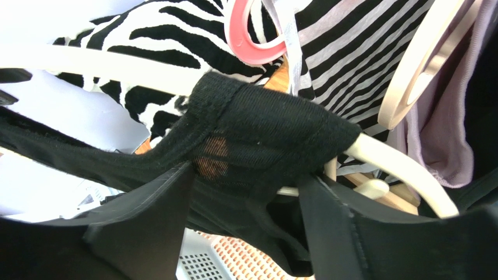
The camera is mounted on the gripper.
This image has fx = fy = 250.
Operator: For this image, is point column 254, row 138 less than 6 centimetres away from the camera? Return a boolean.
Robot: false
Operator: Which has the larger distance to the camera, point column 401, row 202 or point column 88, row 35? Reply in plain English.
Robot: I'd go with point column 88, row 35.
Operator: What depth would a depth sensor at the camera report for point column 182, row 156? Reply in plain English.
Robot: That's 13.2 centimetres.
Operator: What's the z-distance of point column 74, row 20 from the camera? Reply in plain English.
Robot: It's 55.5 centimetres away.
Operator: What's the depth of point column 333, row 226 in this frame? Reply in plain English.
Robot: Estimated at 8.7 centimetres.
